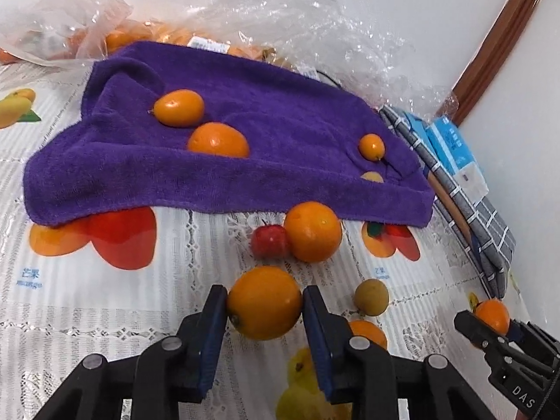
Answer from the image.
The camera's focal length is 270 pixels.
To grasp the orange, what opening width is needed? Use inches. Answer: 1.4 inches
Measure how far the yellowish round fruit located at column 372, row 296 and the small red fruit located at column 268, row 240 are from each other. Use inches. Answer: 3.1 inches
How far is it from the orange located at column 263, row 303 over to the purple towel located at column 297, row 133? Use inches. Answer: 8.2 inches
